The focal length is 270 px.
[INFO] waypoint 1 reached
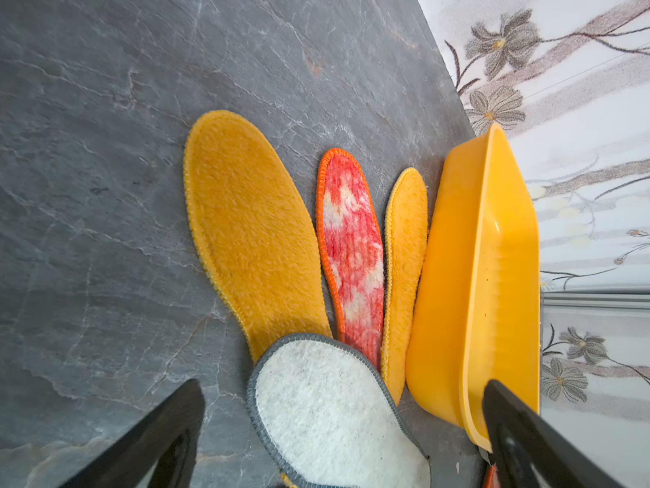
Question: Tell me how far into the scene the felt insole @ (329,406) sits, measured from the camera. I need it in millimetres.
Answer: 182

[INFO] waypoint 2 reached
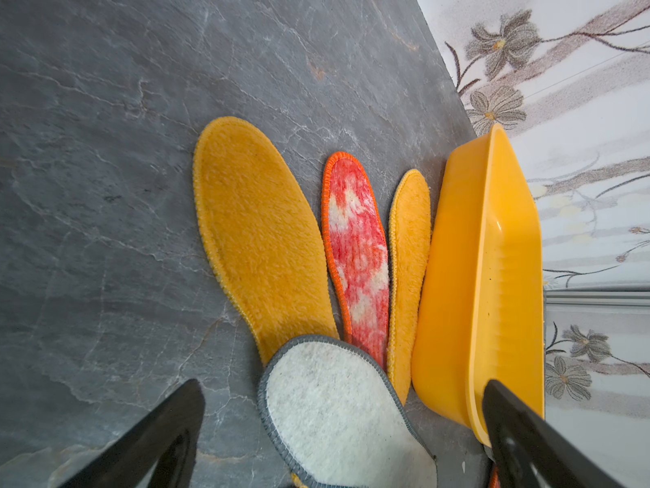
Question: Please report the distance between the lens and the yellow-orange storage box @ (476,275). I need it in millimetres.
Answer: 243

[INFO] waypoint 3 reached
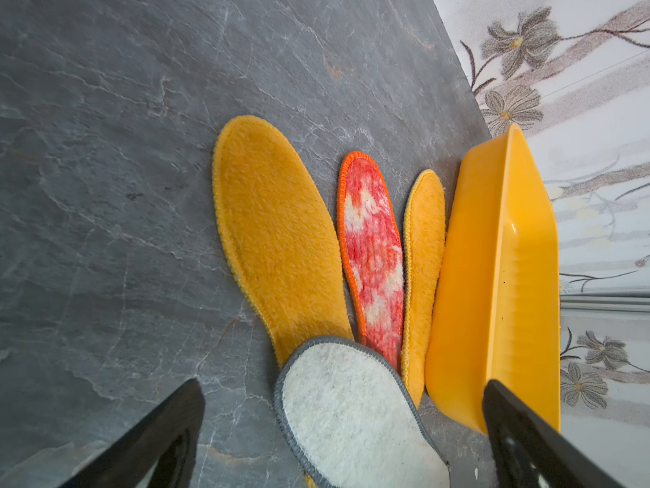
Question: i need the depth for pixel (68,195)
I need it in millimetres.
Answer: 122

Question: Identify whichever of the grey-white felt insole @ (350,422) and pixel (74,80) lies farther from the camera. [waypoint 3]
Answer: grey-white felt insole @ (350,422)

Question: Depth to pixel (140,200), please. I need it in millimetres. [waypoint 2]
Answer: 142

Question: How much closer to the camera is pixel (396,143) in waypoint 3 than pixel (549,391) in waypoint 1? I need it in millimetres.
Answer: 389

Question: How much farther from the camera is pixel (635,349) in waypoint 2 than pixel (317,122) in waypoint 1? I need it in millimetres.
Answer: 378

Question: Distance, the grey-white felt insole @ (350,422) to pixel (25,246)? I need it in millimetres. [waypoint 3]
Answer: 182

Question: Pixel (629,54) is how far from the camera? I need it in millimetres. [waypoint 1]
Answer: 343

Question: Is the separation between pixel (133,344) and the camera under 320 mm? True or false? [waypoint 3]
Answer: True.

